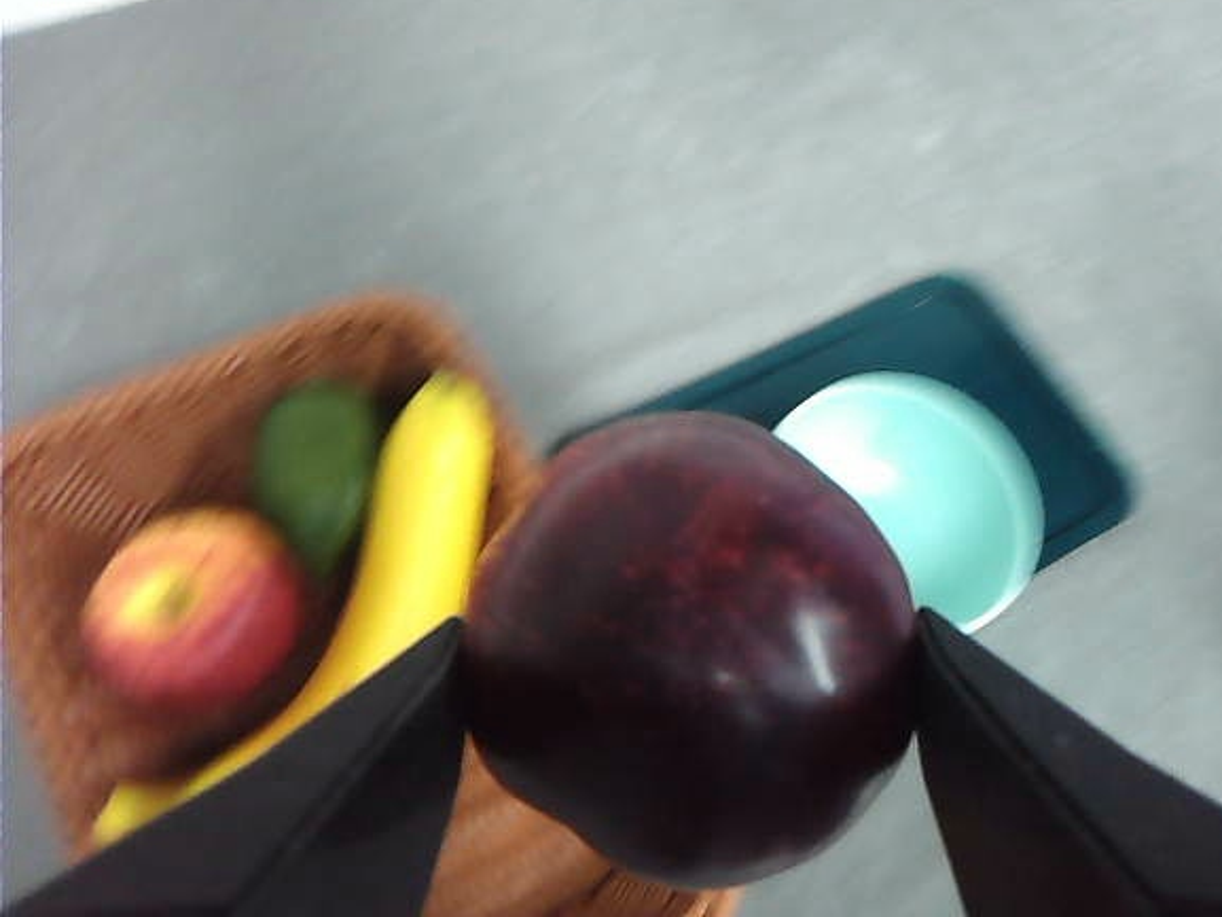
If the camera focused exactly on the green fruit @ (320, 469), would the dark maroon plum @ (689, 651) be blurred because it lies in front of the focus or behind the focus?
in front of the focus
In which direction, leftward or rightward from the camera, would a sideways sweep of the green fruit @ (320, 469) bring it into contact with the dark maroon plum @ (689, 651)?
rightward
Of the statements the dark maroon plum @ (689, 651) is nearer or the green fruit @ (320, 469) is nearer, regarding closeness to the lens, which one is an error?
the green fruit is nearer
Would sliding the dark maroon plum @ (689, 651) a little rightward in the image bring it nearer to the green fruit @ (320, 469)?
no
